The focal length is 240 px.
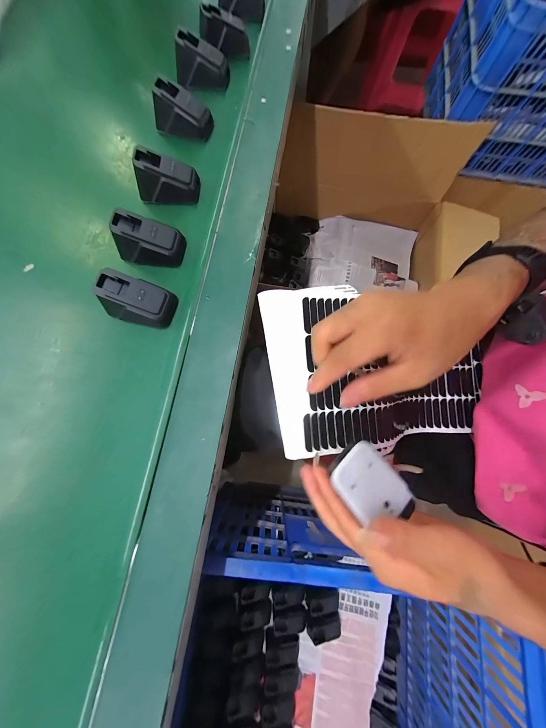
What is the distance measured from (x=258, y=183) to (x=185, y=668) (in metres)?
0.811

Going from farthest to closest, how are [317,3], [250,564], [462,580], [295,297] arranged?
1. [317,3]
2. [250,564]
3. [295,297]
4. [462,580]

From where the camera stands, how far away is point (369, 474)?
18.4 centimetres

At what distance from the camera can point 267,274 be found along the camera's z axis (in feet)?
2.589

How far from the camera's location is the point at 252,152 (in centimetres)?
31.2

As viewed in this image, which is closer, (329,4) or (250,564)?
(250,564)

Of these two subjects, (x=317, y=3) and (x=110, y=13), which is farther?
(x=110, y=13)

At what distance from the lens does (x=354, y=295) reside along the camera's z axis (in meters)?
0.314

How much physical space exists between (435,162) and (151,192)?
0.700 meters

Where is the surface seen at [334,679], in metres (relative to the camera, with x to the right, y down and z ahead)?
(0.119, 0.612, 0.465)

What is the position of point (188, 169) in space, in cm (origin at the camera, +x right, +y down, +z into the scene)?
(-9.9, -22.7, 28.0)

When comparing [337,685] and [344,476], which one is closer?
[344,476]

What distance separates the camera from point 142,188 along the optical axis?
0.281 m

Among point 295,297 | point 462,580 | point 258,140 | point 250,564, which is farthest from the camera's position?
point 258,140

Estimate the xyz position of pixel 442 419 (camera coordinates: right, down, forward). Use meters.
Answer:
(0.216, 0.071, 0.306)

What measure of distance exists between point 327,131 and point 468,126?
0.312 metres

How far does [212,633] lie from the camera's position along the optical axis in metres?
0.486

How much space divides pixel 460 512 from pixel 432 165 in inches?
30.28

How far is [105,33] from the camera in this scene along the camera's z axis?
695 mm

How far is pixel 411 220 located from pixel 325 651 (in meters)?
1.104

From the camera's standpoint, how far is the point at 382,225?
2.595 ft

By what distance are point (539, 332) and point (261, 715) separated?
2.479 ft

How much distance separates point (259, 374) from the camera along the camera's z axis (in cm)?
26.8
